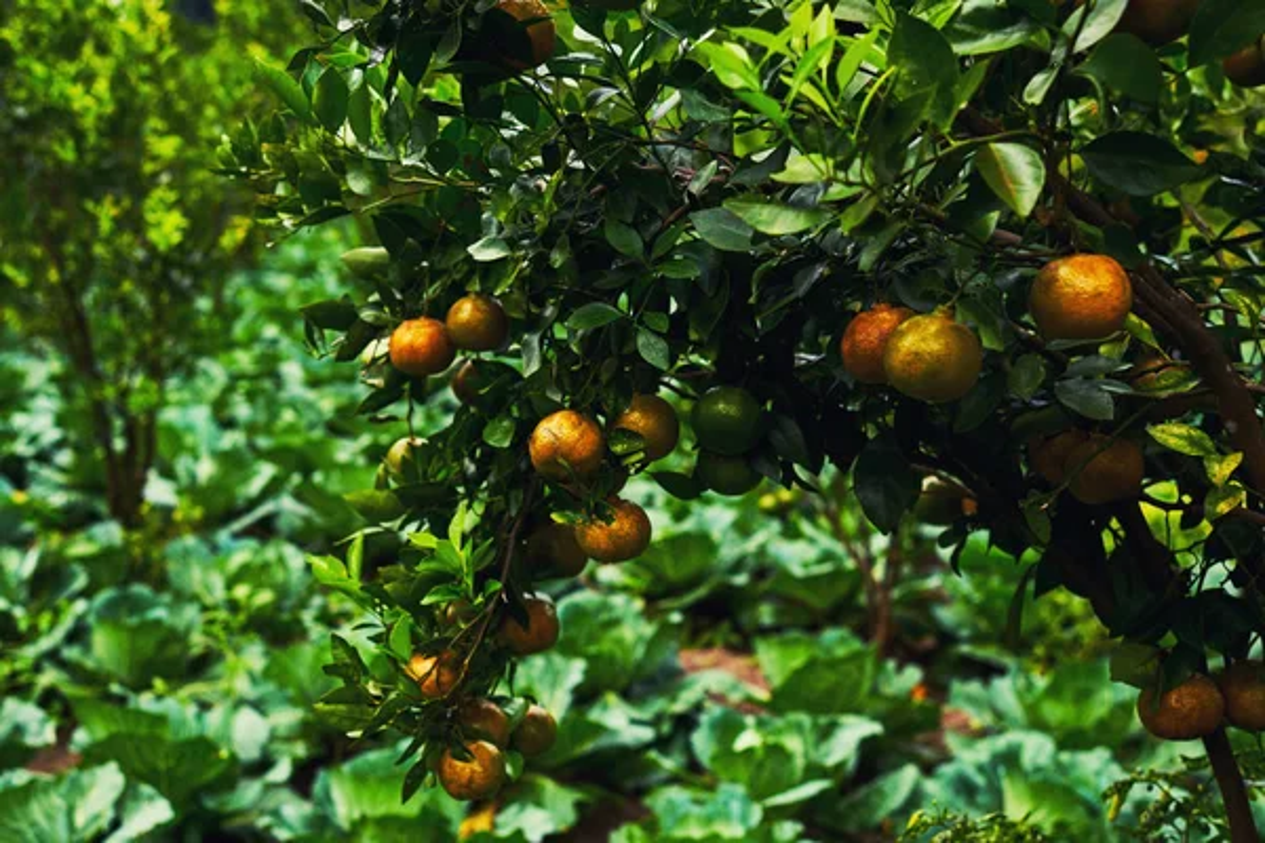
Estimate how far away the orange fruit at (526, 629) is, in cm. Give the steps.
Edge pixels: (529, 596), (529, 655)
Actual size ~ 5.2 cm
Size in pixels = 655 - 596 = 59 px
Focal length ~ 3020 px
Depth = focal length * actual size / size in pixels = 3020 * 5.2 / 59 = 266.2 cm
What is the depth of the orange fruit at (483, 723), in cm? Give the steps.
Edge pixels: (461, 711), (512, 729)
Actual size ~ 4.6 cm
Size in pixels = sqrt((512 - 461)**2 + (729 - 711)**2) = 54 px
Depth = focal length * actual size / size in pixels = 3020 * 4.6 / 54 = 257.3 cm
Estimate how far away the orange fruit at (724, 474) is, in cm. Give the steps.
Edge pixels: (694, 471), (761, 480)
Actual size ~ 5.9 cm
Size in pixels = sqrt((761 - 694)**2 + (480 - 471)**2) = 68 px
Depth = focal length * actual size / size in pixels = 3020 * 5.9 / 68 = 262.0 cm
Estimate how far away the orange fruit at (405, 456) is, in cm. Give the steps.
Edge pixels: (413, 436), (387, 473)
Actual size ~ 4.2 cm
Size in pixels = sqrt((413 - 387)**2 + (473 - 436)**2) = 45 px
Depth = focal length * actual size / size in pixels = 3020 * 4.2 / 45 = 281.9 cm
